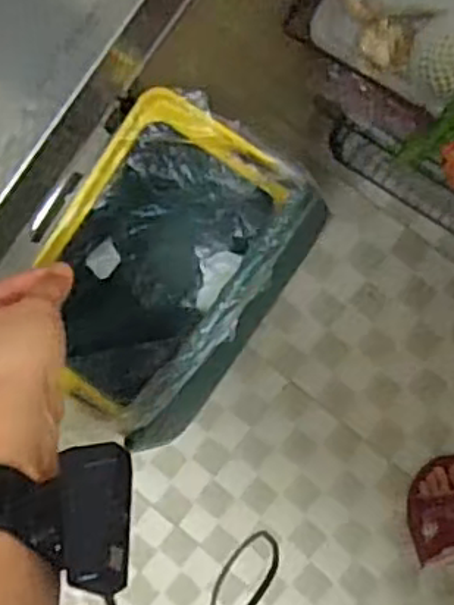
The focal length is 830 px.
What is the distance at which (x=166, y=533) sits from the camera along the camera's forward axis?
63.7 centimetres

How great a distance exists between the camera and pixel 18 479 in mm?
404

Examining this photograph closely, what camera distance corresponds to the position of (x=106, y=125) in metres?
0.675

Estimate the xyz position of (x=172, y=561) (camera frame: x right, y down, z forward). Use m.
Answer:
(-0.042, 0.202, 0.635)

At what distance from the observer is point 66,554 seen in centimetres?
39.3

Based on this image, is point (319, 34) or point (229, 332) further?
point (319, 34)

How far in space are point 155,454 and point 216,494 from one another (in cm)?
5.7

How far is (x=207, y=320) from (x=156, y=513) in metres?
0.155

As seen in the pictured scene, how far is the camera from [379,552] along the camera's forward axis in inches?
48.22

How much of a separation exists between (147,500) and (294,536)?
11.9cm

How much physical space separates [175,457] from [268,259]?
0.171 metres

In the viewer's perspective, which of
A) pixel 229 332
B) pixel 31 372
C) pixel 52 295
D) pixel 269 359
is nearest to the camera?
pixel 31 372

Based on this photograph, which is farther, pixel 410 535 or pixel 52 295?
pixel 410 535

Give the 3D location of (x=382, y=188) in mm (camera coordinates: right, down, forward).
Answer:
(232, -167, 1231)

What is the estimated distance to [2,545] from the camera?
0.376 metres

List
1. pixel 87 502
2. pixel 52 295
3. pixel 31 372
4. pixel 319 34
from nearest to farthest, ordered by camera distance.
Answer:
pixel 87 502, pixel 31 372, pixel 52 295, pixel 319 34

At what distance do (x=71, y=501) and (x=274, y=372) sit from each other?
0.894 meters

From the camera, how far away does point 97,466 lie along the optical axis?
413 millimetres

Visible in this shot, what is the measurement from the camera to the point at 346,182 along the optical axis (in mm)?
1253

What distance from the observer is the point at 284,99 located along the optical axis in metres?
1.155

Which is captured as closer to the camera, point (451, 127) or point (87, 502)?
point (87, 502)

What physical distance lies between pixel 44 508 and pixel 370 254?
94.5cm

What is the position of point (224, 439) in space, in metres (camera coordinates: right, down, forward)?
(-0.004, 0.217, 1.290)
